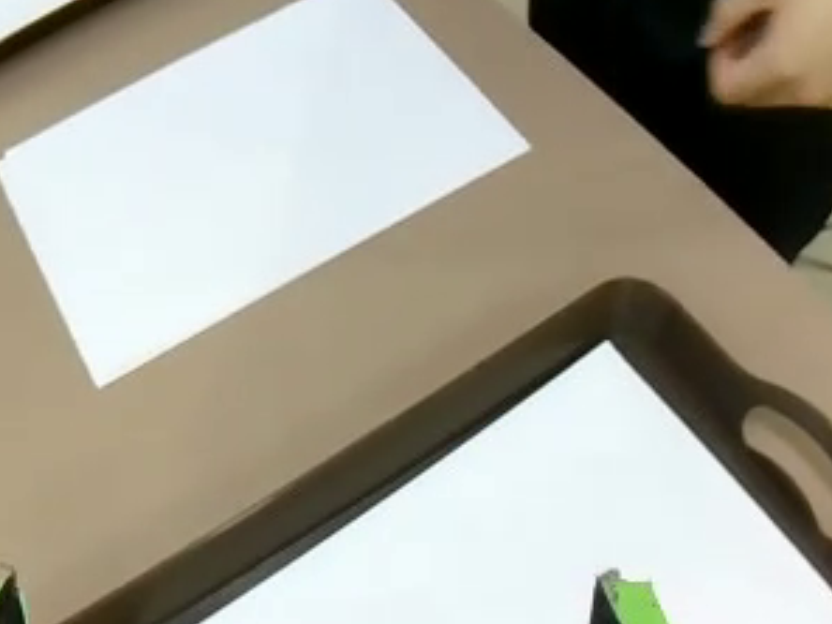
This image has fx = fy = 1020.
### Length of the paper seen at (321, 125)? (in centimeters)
Around 30 centimeters

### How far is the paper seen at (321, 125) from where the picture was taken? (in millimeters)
Around 657 millimeters

